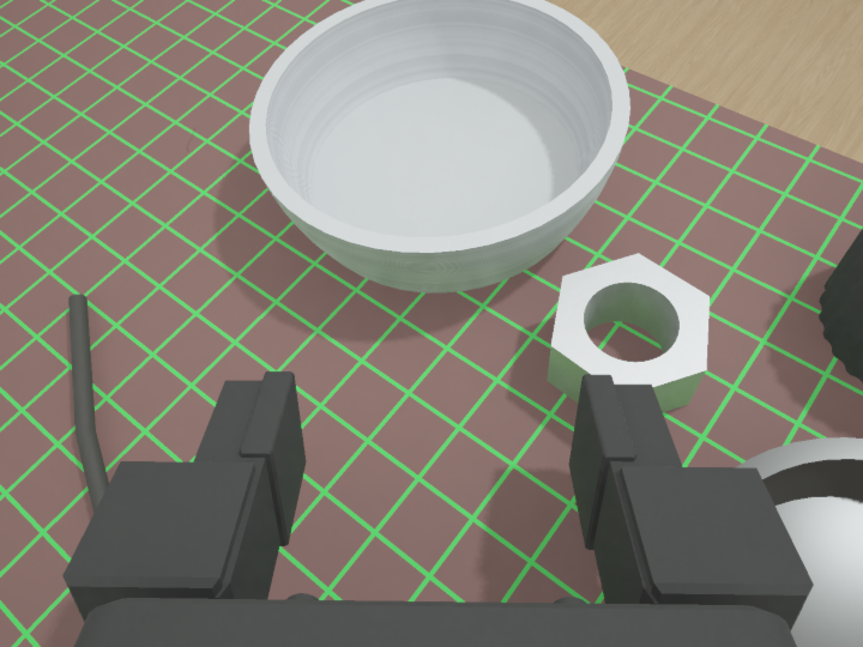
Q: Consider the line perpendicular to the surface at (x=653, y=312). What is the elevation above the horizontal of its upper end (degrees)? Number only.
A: 0
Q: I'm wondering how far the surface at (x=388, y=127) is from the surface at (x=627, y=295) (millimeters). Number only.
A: 91
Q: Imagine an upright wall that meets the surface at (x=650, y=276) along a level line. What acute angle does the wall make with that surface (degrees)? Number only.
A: 90
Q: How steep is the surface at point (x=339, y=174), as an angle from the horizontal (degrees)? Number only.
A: 0
